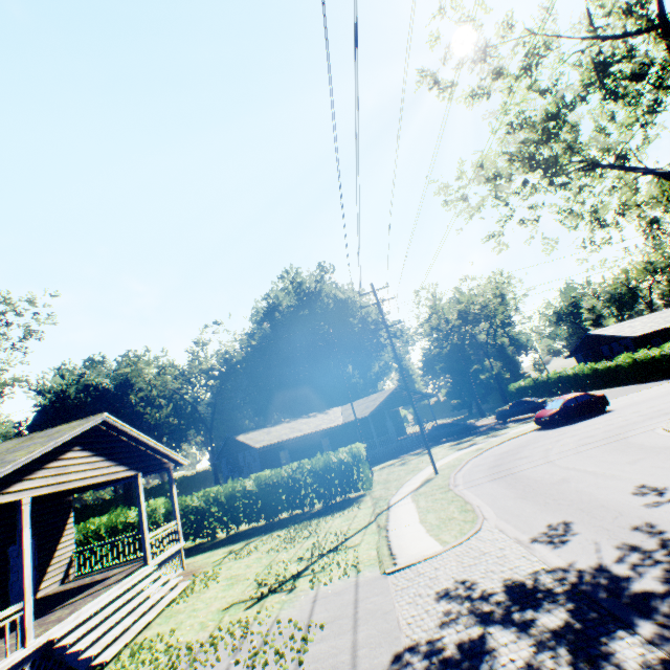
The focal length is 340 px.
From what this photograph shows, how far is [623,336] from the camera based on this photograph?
3834 centimetres

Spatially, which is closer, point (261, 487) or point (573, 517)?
point (573, 517)

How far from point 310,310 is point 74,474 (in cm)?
4295

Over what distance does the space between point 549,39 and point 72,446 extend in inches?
899

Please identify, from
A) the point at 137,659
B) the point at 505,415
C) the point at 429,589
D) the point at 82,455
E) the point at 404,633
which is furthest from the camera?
the point at 505,415

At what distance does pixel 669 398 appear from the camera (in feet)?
68.4

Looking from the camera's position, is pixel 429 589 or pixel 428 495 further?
pixel 428 495

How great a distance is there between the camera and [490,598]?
6398 millimetres

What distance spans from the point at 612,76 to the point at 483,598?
19.3 meters

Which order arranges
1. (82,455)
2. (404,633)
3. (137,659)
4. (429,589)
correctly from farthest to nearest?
(82,455) > (137,659) > (429,589) > (404,633)

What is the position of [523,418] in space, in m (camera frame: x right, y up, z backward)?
(18.31, -8.07, -32.47)

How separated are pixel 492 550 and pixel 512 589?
1908mm

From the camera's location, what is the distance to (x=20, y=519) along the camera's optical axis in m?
8.84

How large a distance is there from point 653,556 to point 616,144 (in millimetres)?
17900

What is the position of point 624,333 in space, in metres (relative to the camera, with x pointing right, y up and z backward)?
(33.64, 0.18, -38.94)

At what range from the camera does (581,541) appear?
24.6 ft

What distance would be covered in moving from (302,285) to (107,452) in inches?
1613

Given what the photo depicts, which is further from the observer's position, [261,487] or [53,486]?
[261,487]

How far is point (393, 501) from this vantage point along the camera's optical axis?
15.5 meters

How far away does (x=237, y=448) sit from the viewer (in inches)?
1357

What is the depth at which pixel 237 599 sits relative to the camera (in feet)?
32.9

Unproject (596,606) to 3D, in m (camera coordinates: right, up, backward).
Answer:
(4.25, -4.42, -5.45)

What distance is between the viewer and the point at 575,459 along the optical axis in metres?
14.0
